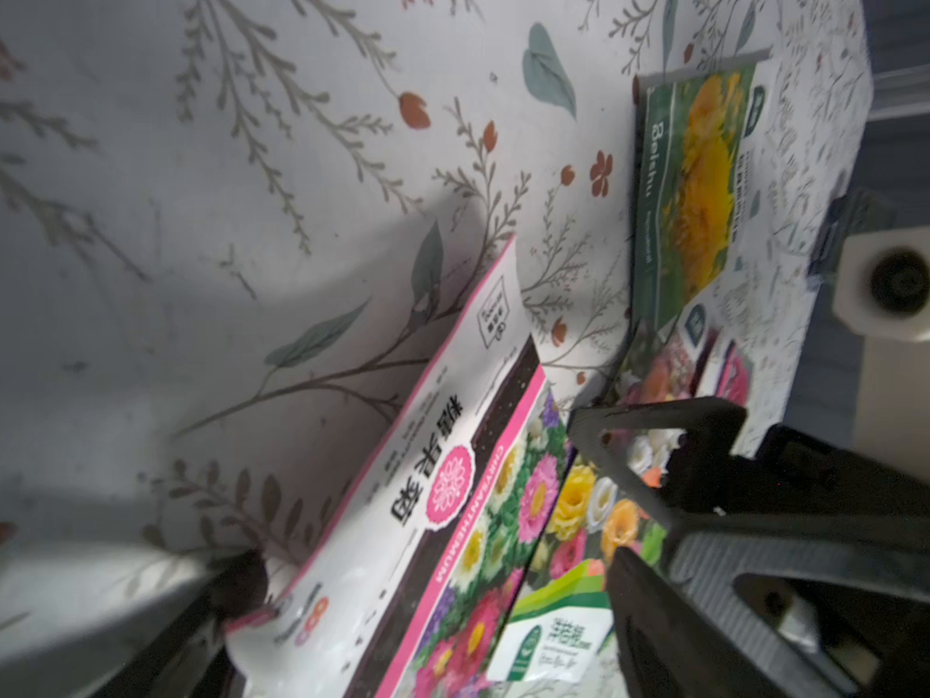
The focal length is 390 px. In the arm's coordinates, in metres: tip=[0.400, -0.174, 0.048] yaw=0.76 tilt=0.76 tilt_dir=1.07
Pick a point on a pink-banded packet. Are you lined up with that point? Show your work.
Pink-banded packet: at (452, 484)
Spot straight below the gripper: (401, 545)
Gap right in the image ≈ 0.021 m
Gap up in the image ≈ 0.008 m
Image right, in the arm's axes = (cos(yaw), sin(yaw)) = (cos(0.76), sin(0.76)) = (0.725, 0.689)
Image up, in the arm's axes = (-sin(yaw), cos(yaw)) = (-0.689, 0.725)
Move = gap right * image right + gap up * image up = 0.021 * (0.725, 0.689) + 0.008 * (-0.689, 0.725) = (0.010, 0.020) m
Target = tip + move = (0.400, -0.174) + (0.010, 0.020) = (0.410, -0.154) m
Length of the move = sqrt(0.010^2 + 0.020^2) = 0.022 m
Lined up (within 0.02 m)? 0.022 >= 0.02, so no
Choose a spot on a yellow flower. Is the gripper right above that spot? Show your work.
Yellow flower: at (698, 182)
Spot straight below the gripper: (401, 545)
Gap right in the image ≈ 0.205 m
Gap up in the image ≈ 0.100 m
Image right, in the arm's axes = (cos(yaw), sin(yaw)) = (cos(0.76), sin(0.76)) = (0.725, 0.689)
Image up, in the arm's axes = (-sin(yaw), cos(yaw)) = (-0.689, 0.725)
Move = gap right * image right + gap up * image up = 0.205 * (0.725, 0.689) + 0.100 * (-0.689, 0.725) = (0.080, 0.214) m
Target = tip + move = (0.400, -0.174) + (0.080, 0.214) = (0.480, 0.040) m
Length of the move = sqrt(0.080^2 + 0.214^2) = 0.228 m
Lined up (within 0.02 m)? 0.228 >= 0.02, so no
